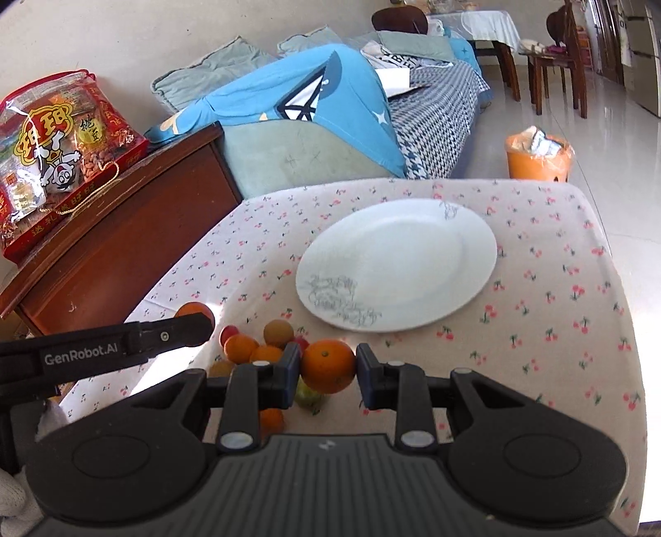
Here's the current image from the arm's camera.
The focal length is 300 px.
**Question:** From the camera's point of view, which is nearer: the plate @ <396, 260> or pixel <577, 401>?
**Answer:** Pixel <577, 401>.

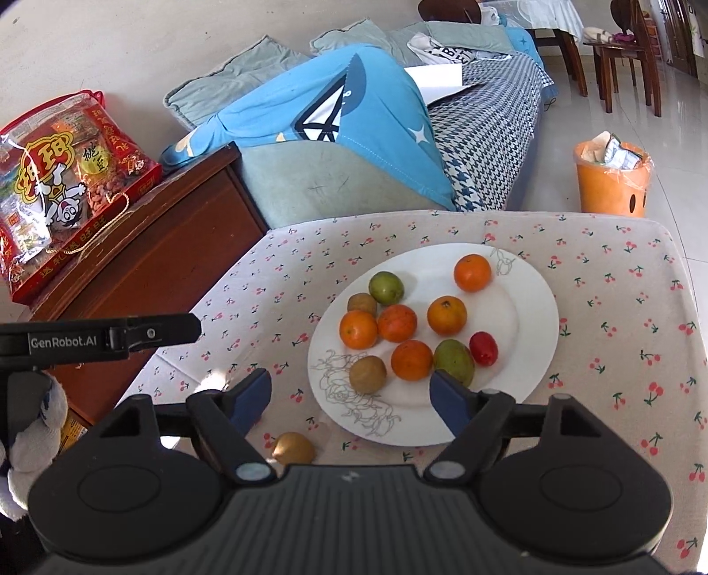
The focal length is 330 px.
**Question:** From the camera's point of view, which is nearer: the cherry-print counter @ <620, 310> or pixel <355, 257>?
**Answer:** The cherry-print counter @ <620, 310>.

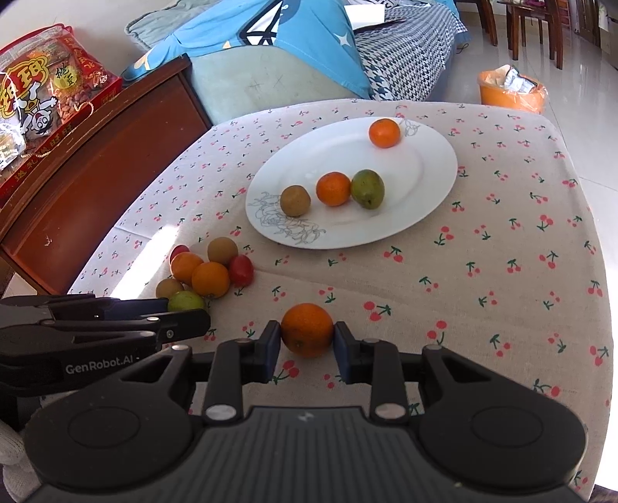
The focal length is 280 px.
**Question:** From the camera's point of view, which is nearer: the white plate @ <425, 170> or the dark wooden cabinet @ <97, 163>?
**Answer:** The white plate.

